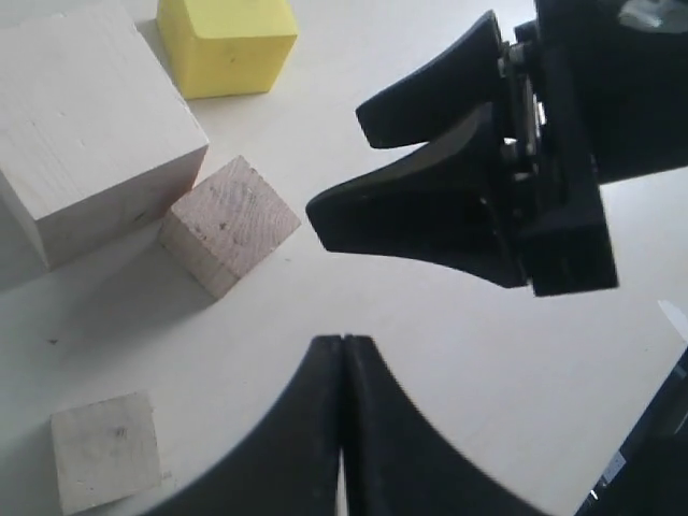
**Question:** Is point (235, 131) farther from the camera than point (287, 438), or is it the other way around?
**Answer:** point (235, 131)

**Question:** Find the difference in distance from the camera, point (403, 343) versus point (501, 220). A rough figure will do. Say it as you would aloud.
**Answer:** one hundred ninety-two millimetres

**Question:** Depth of point (47, 302) from the viewer? A rough figure will do. Say it as you would aloud.
**Answer:** two hundred sixty-seven millimetres

**Question:** What depth would a depth sensor at the camera report for point (108, 280)? A rough figure will do. Say it as you would aloud.
**Answer:** two hundred eighty-one millimetres

**Question:** How far away from the viewer does point (70, 25) sit? A rough figure will do. Say it as you would aloud.
**Answer:** two hundred thirty-one millimetres

**Question:** How far is point (235, 131) to point (403, 343)? A rough figure will do. Say it as you would aloud.
**Answer:** one hundred seventy-three millimetres

